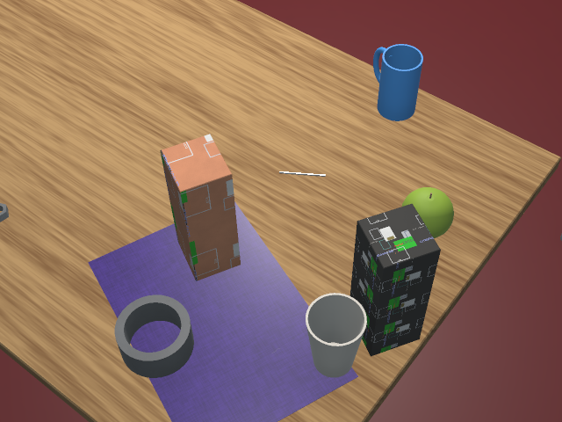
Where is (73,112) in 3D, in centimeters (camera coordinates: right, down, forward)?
(-35.8, -16.9, 139.5)

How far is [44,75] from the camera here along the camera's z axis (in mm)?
1455

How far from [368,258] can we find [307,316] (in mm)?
111

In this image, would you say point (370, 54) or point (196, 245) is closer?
point (196, 245)

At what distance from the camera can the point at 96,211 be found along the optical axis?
1.26 meters

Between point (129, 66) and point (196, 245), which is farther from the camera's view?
point (129, 66)

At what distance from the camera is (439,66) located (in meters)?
2.52

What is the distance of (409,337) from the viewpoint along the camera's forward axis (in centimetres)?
109.4

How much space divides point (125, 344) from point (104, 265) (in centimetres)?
17.4

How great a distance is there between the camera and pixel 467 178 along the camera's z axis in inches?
50.73

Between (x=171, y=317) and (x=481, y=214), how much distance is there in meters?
0.50

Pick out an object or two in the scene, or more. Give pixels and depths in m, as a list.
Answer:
- cup (335, 328): 1.082 m

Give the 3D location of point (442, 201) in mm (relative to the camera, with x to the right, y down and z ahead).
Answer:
(233, -13, 1173)

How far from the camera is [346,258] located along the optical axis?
1.20 m

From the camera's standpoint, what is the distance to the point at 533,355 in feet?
6.24

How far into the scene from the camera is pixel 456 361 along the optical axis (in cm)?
189.4

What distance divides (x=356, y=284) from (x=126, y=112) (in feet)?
1.84

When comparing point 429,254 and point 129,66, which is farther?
point 129,66
